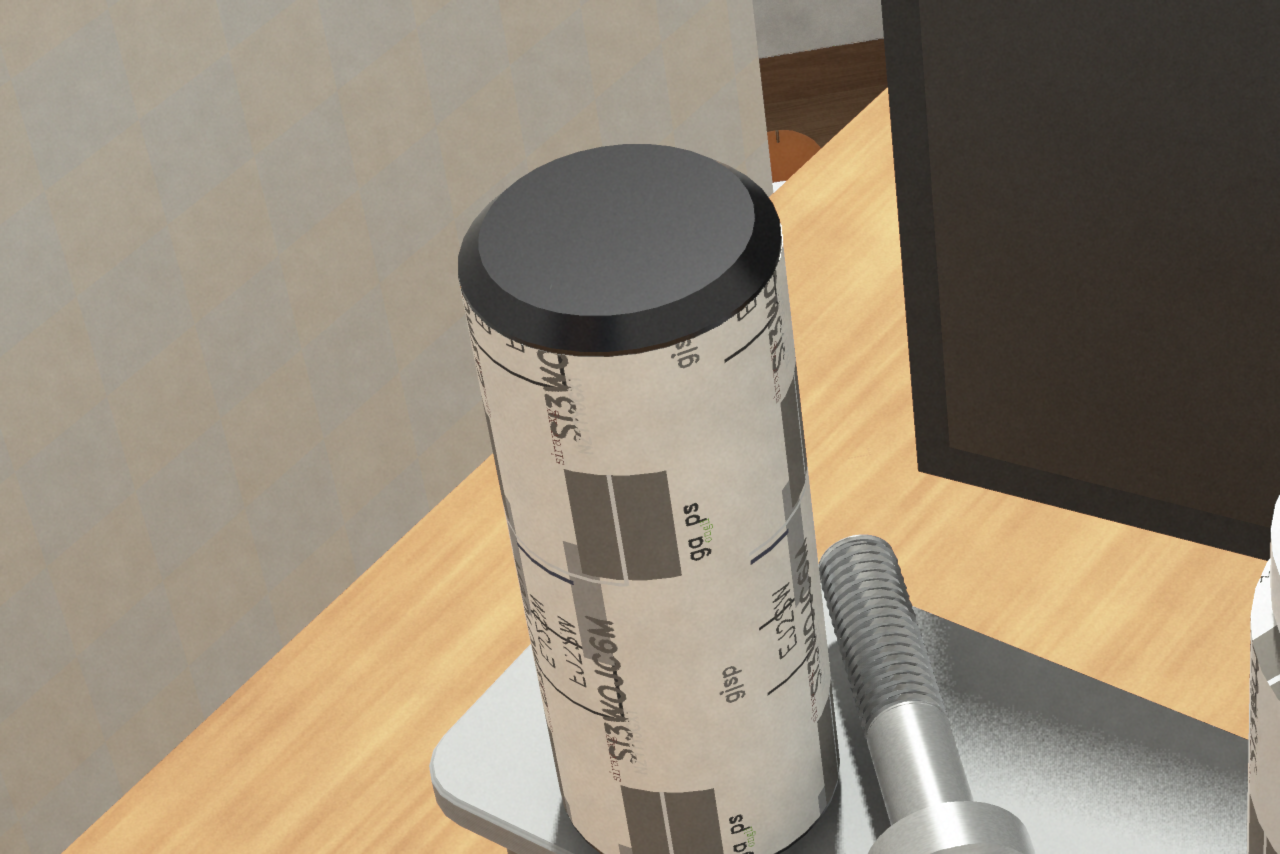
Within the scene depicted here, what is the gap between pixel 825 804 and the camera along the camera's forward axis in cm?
57.7

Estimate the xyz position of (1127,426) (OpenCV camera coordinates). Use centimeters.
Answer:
(10.9, 0.0, 69.6)

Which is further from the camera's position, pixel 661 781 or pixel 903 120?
pixel 903 120

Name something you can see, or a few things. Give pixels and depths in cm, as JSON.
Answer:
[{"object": "can", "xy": [657, 496], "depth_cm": 50.7}]

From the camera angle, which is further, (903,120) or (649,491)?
(903,120)

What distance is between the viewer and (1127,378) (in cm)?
68.7

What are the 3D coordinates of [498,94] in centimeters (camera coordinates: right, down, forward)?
(-5.9, -13.8, 129.9)

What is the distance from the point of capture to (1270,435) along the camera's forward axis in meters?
0.68

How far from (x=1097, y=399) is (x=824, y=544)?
0.19 metres

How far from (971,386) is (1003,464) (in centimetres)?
2.3

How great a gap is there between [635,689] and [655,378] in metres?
0.07

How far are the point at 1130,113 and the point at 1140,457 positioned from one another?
9.5cm

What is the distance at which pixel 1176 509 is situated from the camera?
2.317 ft

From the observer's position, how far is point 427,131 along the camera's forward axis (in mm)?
1269

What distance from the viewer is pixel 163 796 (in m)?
0.83

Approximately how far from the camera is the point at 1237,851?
56.4 centimetres

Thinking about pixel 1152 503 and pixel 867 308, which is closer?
pixel 1152 503

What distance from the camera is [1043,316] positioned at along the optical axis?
68.7 cm
